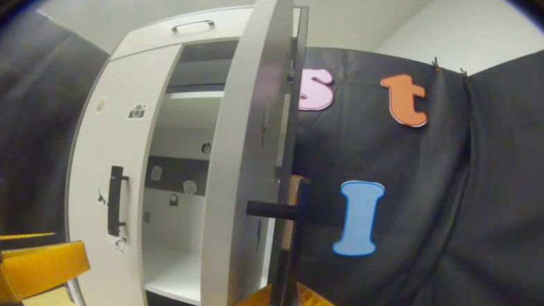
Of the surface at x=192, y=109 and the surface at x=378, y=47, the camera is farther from the surface at x=378, y=47.
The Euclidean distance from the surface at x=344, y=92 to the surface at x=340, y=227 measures 0.55 m.
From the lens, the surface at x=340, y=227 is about 0.67 m away.
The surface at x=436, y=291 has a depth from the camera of 0.49 m.
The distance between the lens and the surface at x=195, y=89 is 0.70 m.
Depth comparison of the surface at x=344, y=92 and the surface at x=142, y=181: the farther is the surface at x=344, y=92.
